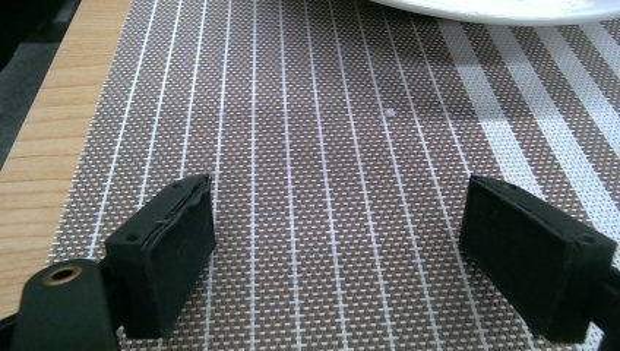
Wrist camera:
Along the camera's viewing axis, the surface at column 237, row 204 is 0.107 meters out.
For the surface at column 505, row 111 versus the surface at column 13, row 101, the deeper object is the surface at column 13, row 101.
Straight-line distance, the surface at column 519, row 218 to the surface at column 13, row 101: 1.206 meters.
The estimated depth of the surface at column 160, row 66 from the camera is 0.138 meters.
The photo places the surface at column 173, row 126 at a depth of 0.122 meters.
